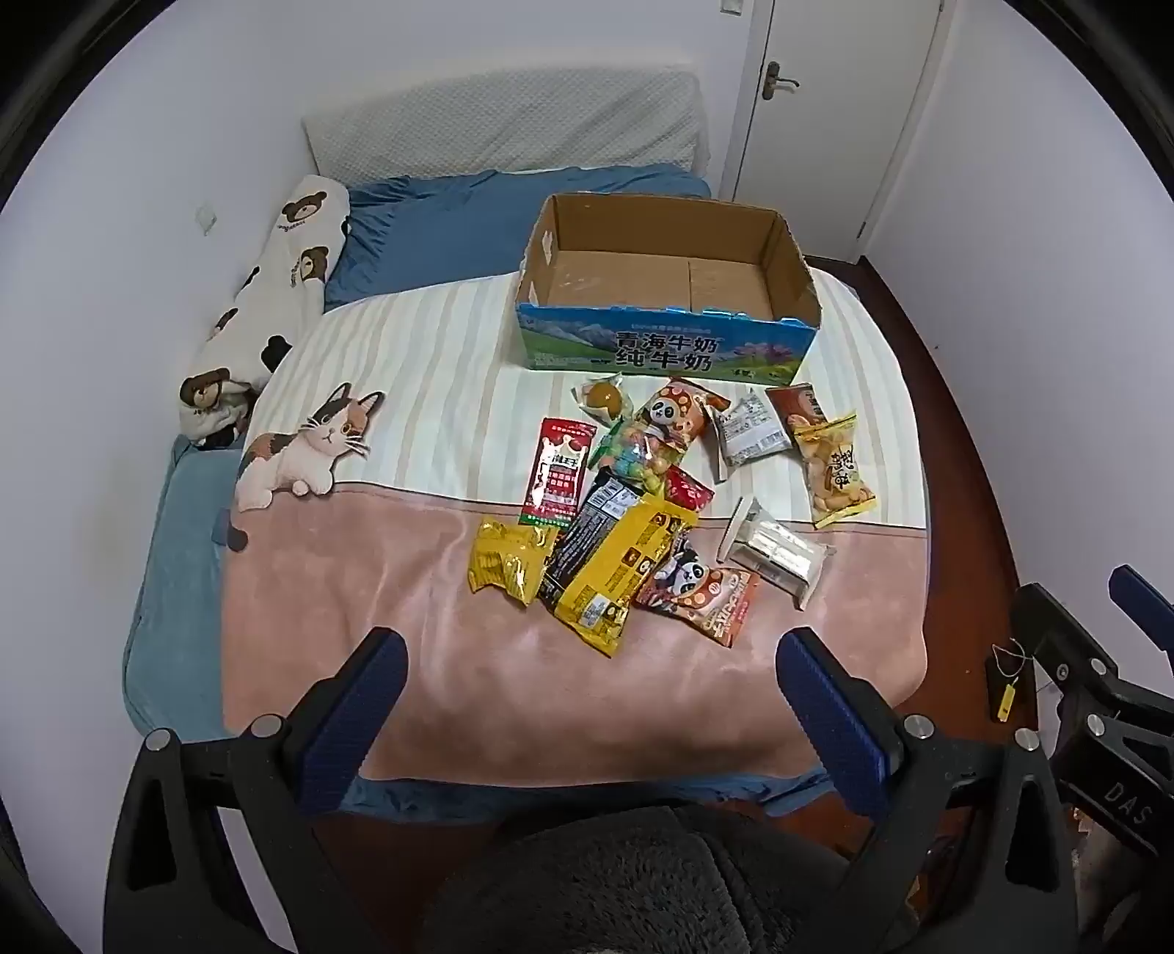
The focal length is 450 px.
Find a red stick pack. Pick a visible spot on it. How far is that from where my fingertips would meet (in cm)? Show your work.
Where the fingertips would meet: at (589, 625), depth ≈ 13.1 cm
Red stick pack: at (556, 474), depth ≈ 36.2 cm
Ahead = object depth - fingertip depth = 36.2 - 13.1 = 23.1 cm
Right of the fingertips ≈ -2.7 cm
Down from the fingertips ≈ -6.1 cm
Total distance = √(ahead² + right² + down²) = √(23.1² + (-2.7)² + (-6.1)²) = 24.0 cm
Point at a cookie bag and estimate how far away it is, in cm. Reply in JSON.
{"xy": [837, 470], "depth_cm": 34.7}
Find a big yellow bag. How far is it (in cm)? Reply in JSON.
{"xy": [621, 566], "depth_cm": 32.4}
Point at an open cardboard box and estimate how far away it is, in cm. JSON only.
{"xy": [665, 342], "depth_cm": 34.6}
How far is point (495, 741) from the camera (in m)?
0.31
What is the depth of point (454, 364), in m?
0.41
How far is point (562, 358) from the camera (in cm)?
37.4
